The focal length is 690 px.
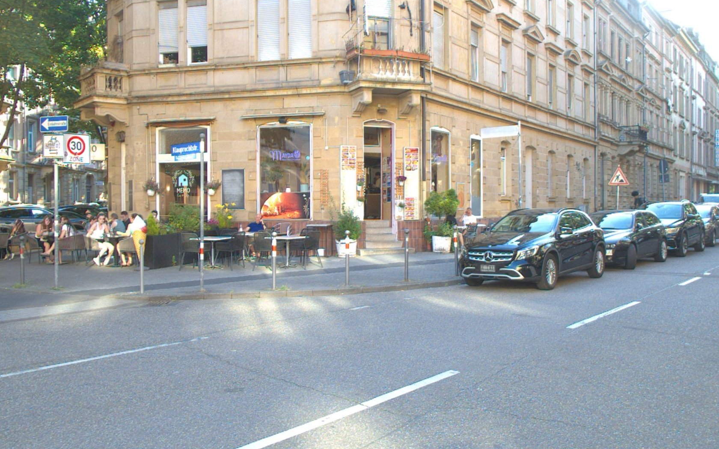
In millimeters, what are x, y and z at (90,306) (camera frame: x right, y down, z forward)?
(-4774, 1385, 12270)

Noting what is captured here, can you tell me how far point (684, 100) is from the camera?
64399 mm

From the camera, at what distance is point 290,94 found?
67.2ft

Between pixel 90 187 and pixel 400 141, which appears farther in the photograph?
pixel 90 187

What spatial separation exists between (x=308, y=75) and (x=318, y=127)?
59.2 inches

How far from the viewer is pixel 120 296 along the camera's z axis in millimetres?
12958

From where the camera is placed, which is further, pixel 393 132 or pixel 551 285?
pixel 393 132

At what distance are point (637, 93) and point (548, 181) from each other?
19.1 m

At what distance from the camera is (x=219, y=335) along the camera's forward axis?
8.77 m

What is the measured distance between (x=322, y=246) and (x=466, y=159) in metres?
6.72

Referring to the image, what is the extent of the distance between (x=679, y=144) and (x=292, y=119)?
5136 centimetres

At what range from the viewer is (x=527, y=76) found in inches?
1150

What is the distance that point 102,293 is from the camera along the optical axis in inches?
526

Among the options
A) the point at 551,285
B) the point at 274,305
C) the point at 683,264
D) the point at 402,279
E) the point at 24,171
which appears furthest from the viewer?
the point at 24,171

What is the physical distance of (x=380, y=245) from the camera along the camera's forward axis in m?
20.4

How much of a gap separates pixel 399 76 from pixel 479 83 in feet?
21.1

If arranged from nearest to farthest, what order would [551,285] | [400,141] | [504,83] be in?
[551,285] → [400,141] → [504,83]

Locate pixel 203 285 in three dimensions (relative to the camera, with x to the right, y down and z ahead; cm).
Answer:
(-322, 119, 1420)

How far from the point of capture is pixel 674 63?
5969 cm

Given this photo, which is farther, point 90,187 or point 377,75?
point 90,187

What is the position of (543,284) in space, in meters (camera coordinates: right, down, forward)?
(3.50, 1.09, 13.23)

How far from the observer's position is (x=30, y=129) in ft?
172

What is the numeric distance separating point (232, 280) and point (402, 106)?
27.9 feet
